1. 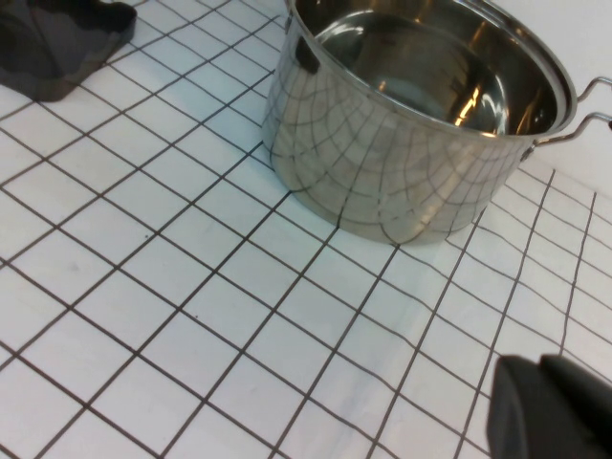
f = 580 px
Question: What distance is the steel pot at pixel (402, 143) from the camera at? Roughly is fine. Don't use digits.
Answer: Thirty-eight centimetres

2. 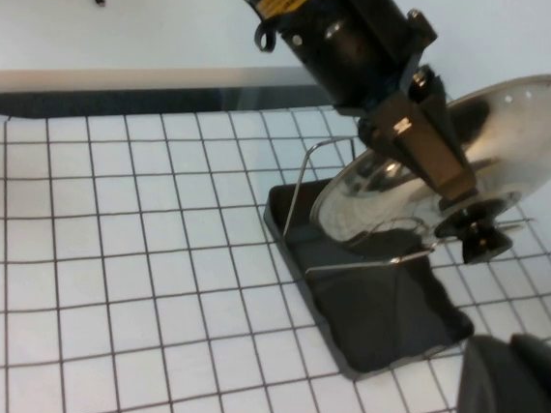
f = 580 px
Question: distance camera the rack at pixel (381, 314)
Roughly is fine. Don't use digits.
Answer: Fifty-six centimetres

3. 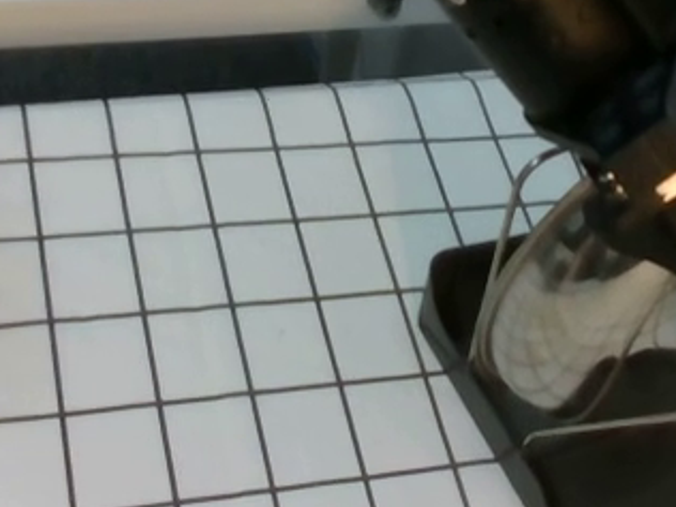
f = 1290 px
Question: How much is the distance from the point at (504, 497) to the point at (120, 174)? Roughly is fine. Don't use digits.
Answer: Twenty-five centimetres

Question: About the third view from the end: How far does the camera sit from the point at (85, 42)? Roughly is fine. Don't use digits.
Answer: Forty-nine centimetres

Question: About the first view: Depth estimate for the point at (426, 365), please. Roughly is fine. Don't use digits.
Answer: Forty centimetres

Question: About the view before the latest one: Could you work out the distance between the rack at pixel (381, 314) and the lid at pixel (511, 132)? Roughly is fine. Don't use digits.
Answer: Twenty-four centimetres

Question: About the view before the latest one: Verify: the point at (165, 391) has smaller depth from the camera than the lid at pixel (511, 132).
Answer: No

